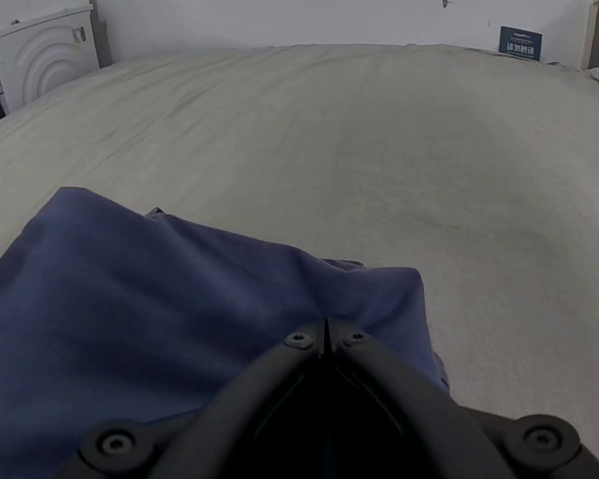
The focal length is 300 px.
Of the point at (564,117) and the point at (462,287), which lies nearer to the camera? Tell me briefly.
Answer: The point at (462,287) is closer to the camera.
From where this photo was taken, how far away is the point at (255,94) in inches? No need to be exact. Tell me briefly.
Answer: Roughly 16 in from the viewpoint.
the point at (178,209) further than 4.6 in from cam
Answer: Yes.
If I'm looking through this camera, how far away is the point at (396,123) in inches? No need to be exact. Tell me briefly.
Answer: 12 in, roughly.
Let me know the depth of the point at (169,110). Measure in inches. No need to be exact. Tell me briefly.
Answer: It's roughly 15 in from the lens.
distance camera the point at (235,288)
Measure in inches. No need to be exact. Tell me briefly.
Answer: 6 in or so.
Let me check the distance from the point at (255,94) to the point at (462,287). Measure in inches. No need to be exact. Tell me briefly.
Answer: Looks like 15 in.
